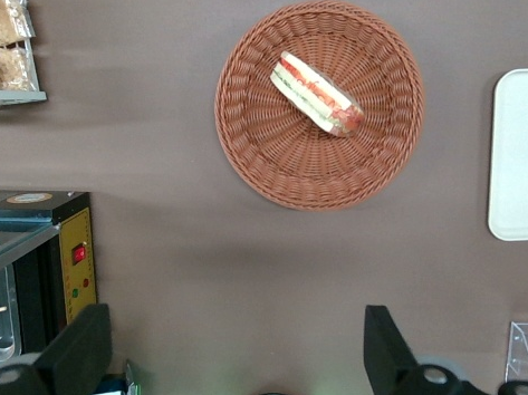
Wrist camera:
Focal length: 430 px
[request] How far laterally do the gripper fingers have to travel to be aligned with the sandwich? Roughly is fine.
[reply] 7 cm right or so.
[request] how far forward must the claw go to be level with the sandwich
Roughly is fine.
[reply] Approx. 41 cm.
